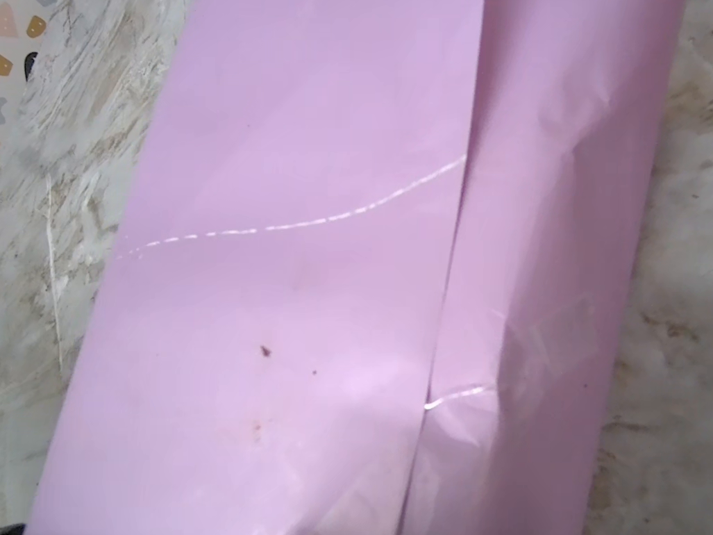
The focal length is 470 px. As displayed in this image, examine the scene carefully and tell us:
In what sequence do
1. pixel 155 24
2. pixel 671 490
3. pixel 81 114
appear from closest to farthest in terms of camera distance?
pixel 671 490 → pixel 155 24 → pixel 81 114

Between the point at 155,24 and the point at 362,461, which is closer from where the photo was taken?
the point at 362,461

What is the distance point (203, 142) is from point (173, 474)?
8.5 cm

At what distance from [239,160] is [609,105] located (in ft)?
0.304

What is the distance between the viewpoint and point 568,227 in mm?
90

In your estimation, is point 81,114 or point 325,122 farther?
point 81,114

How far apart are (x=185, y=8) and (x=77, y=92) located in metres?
0.162

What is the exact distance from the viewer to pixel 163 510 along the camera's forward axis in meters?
0.115

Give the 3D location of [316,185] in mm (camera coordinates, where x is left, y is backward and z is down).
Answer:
(8, -117, -17)

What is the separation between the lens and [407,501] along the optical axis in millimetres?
83

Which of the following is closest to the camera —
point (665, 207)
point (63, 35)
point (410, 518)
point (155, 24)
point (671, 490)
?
point (410, 518)

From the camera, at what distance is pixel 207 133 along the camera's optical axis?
0.482 ft

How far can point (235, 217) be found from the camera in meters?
0.129

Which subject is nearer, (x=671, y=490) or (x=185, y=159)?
(x=671, y=490)

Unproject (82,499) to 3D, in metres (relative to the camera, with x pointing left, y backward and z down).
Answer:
(0.073, -0.134, 0.060)

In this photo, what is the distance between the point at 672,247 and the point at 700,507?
7.0 centimetres

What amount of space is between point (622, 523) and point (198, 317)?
12.8cm

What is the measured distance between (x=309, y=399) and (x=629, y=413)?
95 mm

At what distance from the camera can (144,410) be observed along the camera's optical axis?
0.129 meters

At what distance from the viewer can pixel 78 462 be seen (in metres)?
0.140

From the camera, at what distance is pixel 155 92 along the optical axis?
15.48 inches

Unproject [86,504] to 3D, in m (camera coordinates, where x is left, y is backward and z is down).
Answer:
(0.071, -0.133, 0.060)

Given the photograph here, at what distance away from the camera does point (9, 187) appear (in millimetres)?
546
